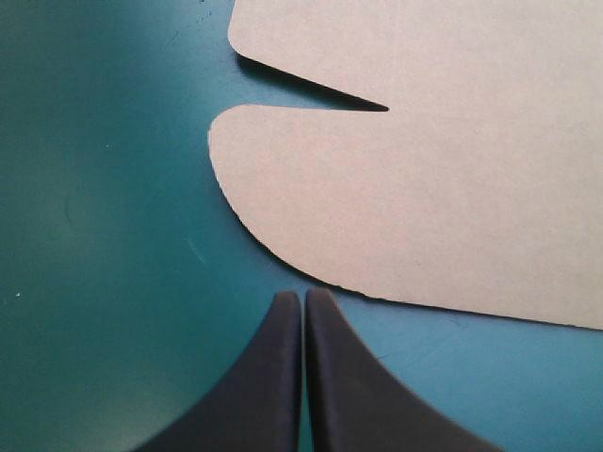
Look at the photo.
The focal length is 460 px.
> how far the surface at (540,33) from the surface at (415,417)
26.3 centimetres.
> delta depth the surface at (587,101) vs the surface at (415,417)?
18.1 centimetres.
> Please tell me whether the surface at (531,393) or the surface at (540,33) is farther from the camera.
The surface at (540,33).
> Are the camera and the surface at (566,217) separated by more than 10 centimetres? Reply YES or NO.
YES.
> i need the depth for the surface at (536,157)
23.9 centimetres.
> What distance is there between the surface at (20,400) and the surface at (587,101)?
31.9 centimetres.
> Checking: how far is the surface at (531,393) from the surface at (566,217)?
8.4 centimetres.
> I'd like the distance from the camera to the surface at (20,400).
22.2 centimetres.
